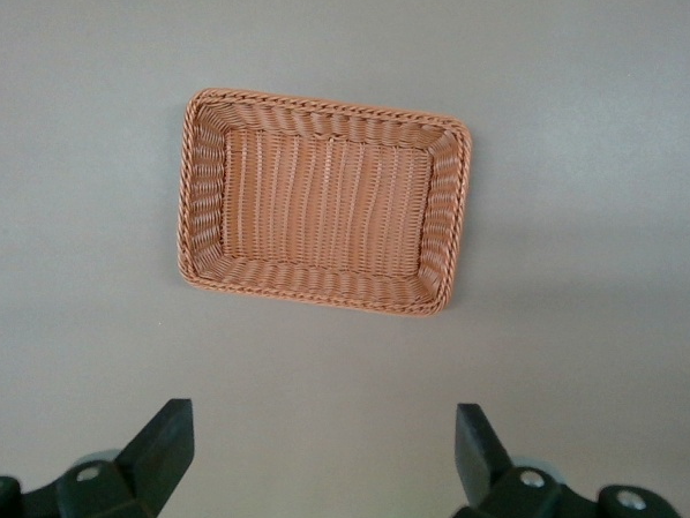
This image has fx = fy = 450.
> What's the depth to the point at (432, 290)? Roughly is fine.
Roughly 57 cm.
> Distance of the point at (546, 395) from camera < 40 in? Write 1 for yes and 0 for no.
1
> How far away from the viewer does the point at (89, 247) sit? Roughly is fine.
Its depth is about 63 cm.
